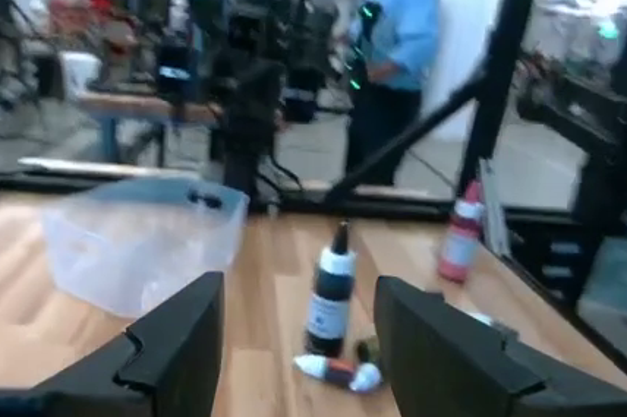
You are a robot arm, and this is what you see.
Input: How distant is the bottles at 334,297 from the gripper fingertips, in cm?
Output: 29.2
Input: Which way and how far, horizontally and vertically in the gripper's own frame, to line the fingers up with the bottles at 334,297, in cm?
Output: 4.6 to the right / 14.3 down
